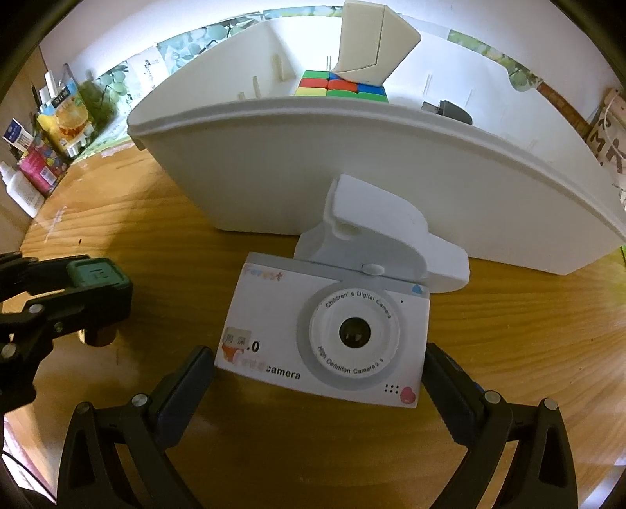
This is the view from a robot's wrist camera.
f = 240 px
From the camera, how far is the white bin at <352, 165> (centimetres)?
7.3 centimetres.
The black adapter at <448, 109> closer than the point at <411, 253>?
Nope.
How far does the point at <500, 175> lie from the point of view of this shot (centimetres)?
6.1 centimetres.
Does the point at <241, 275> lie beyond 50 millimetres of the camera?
Yep.
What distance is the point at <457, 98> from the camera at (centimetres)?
19.8 centimetres.
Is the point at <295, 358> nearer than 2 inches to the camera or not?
Nope.
